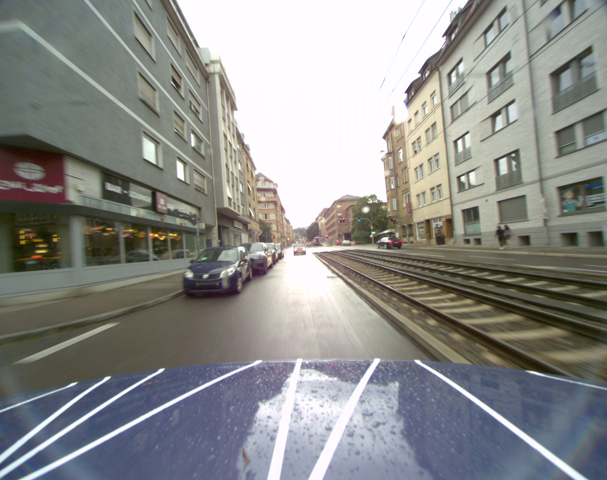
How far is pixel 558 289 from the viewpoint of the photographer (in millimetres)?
6298

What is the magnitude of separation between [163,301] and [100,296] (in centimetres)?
258

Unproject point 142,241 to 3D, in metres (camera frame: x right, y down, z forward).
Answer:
(-7.11, 0.07, 10.02)

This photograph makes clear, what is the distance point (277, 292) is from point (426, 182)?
91.6 feet

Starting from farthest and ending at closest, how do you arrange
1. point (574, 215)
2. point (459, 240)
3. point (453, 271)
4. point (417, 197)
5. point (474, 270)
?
point (417, 197) → point (459, 240) → point (574, 215) → point (453, 271) → point (474, 270)

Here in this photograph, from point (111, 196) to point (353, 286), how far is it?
9449 millimetres

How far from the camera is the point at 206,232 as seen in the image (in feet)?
51.9

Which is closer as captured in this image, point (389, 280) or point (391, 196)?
point (389, 280)

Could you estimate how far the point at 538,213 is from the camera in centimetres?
1567

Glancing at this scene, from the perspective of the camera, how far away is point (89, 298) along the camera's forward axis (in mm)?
7034

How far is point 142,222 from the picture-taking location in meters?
9.46

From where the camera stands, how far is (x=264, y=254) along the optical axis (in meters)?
12.5

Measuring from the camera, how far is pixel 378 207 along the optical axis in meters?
71.3

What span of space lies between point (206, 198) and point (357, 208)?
6328 cm

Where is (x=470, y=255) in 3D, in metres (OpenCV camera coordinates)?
(11.13, 1.08, 15.57)

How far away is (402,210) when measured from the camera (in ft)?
117

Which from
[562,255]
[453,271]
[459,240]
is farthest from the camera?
[459,240]

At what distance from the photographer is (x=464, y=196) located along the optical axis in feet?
73.7

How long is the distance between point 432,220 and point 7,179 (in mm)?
32360

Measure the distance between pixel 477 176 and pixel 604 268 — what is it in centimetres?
1464

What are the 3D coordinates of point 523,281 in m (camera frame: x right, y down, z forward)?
(6.90, 1.30, 7.31)

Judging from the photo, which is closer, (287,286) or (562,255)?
(287,286)

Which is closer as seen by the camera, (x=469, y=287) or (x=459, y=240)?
(x=469, y=287)
